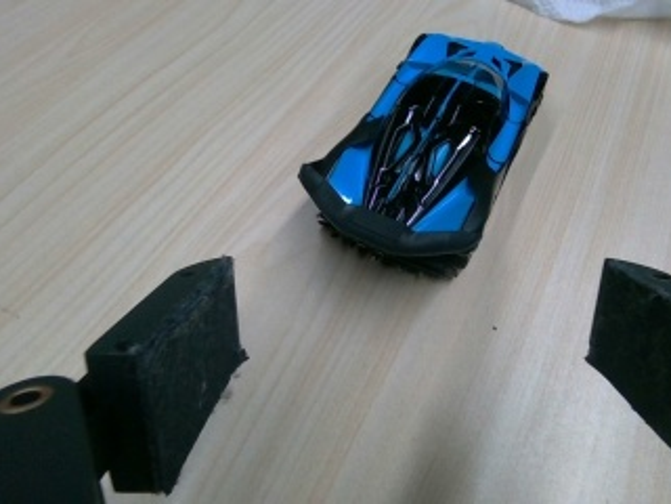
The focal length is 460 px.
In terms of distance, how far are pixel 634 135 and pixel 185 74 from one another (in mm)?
233

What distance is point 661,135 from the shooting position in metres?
0.211

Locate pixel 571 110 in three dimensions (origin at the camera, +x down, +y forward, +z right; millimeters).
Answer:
(-73, 223, 121)

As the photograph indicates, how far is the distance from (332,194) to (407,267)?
0.145ft

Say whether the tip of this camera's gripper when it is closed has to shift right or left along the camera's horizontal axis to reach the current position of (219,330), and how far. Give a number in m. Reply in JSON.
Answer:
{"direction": "left", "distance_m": 0.041}

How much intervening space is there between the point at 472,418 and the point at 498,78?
0.479 feet

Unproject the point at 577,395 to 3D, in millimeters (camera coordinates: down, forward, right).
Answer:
(49, 149, 83)

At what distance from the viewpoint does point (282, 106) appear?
0.233 metres

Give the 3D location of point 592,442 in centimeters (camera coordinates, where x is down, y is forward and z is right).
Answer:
(6.2, 14.1, 8.4)

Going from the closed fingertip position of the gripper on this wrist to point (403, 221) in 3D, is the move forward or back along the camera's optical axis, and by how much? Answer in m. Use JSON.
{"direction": "forward", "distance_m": 0.047}

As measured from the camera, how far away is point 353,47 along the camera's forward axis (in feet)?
0.845

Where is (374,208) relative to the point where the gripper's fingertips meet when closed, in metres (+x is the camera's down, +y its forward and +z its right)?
(-0.023, 0.050, -0.006)

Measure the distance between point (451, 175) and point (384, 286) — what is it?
49 mm

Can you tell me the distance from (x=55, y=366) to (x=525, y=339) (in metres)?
0.167

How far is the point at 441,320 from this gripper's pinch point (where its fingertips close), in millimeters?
61

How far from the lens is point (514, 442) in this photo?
0.468 feet

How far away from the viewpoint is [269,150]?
0.218 meters

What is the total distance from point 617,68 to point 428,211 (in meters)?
0.171

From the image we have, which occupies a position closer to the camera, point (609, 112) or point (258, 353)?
point (258, 353)

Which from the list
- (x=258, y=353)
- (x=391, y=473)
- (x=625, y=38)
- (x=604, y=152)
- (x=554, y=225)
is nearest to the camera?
(x=391, y=473)

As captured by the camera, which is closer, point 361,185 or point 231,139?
point 361,185

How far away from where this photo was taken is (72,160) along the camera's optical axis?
8.66 inches

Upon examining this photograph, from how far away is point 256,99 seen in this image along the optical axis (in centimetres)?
23.7

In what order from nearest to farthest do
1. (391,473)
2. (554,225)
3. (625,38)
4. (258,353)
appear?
1. (391,473)
2. (258,353)
3. (554,225)
4. (625,38)

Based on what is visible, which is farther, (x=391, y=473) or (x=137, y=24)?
(x=137, y=24)

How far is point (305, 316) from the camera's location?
6.76 inches

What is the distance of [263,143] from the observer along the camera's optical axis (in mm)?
220
